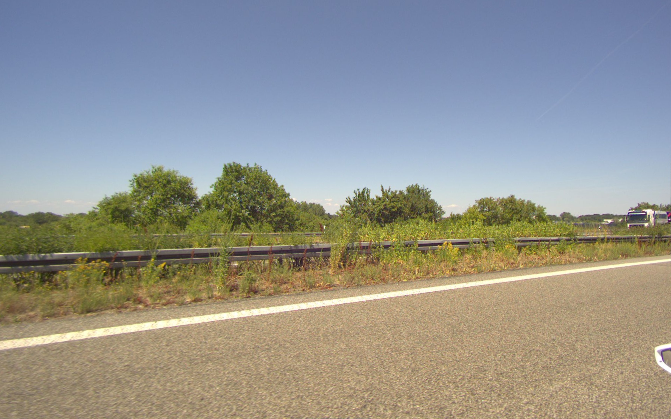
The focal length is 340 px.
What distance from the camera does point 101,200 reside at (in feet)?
93.7

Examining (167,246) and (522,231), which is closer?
(167,246)

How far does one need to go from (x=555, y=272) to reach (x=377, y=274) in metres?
4.91

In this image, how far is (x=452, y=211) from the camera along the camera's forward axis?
53.2 m

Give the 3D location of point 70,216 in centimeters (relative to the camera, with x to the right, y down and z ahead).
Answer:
(-2122, 36, 2733)

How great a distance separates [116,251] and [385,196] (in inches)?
1442

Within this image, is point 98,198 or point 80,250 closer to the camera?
point 80,250

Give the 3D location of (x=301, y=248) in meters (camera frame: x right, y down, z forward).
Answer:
(-0.78, 0.75, 7.33)

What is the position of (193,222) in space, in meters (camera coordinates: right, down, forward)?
(-12.79, 0.93, 30.36)

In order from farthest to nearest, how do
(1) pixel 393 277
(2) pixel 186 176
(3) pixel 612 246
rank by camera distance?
(2) pixel 186 176
(3) pixel 612 246
(1) pixel 393 277

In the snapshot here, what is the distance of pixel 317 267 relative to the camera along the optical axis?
8.60 meters

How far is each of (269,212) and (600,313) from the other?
3703 centimetres

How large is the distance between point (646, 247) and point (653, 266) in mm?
7867

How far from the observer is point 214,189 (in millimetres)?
34219

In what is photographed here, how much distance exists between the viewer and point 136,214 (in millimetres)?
31941

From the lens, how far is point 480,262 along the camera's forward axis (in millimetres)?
9628

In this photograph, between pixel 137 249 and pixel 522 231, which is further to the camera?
pixel 522 231

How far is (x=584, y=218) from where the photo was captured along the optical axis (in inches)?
625

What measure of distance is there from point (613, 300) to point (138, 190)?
3629 cm

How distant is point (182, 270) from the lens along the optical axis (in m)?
7.02

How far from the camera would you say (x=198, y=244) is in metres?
7.36

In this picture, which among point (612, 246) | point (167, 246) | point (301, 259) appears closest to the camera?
point (167, 246)

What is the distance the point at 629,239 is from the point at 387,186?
25160 millimetres
